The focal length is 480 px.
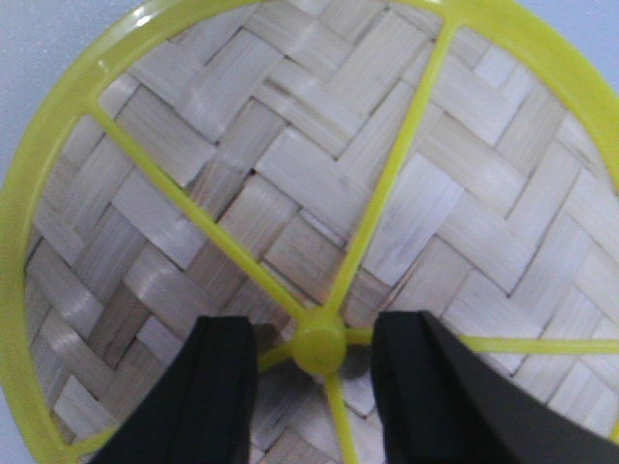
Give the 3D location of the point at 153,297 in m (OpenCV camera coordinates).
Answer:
(-0.044, 0.022, 0.139)

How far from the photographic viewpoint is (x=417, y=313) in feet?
0.372

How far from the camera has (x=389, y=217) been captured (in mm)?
131

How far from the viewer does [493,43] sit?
141 millimetres

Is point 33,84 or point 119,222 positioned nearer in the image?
point 119,222

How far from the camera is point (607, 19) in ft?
0.528

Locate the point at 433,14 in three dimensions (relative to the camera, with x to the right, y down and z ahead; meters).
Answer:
(0.037, -0.060, 0.140)

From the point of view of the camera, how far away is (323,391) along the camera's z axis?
0.434ft

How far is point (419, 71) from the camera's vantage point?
0.137 metres

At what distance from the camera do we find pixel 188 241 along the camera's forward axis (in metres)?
0.135

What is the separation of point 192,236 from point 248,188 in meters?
0.021

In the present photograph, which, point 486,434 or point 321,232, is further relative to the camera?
point 321,232

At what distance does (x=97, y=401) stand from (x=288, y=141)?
99 mm

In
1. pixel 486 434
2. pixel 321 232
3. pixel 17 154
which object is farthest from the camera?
pixel 17 154

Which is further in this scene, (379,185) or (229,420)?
(379,185)

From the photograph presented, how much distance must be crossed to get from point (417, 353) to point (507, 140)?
0.237 ft

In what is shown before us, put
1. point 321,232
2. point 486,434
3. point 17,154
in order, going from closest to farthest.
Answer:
point 486,434 < point 321,232 < point 17,154

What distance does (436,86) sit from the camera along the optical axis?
0.137m

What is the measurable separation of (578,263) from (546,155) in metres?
0.033

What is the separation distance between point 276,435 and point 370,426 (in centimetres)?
2.7

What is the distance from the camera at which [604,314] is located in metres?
0.141

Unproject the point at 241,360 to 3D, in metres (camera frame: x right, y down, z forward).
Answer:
(-0.013, 0.028, 0.096)

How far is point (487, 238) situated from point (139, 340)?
0.343 feet
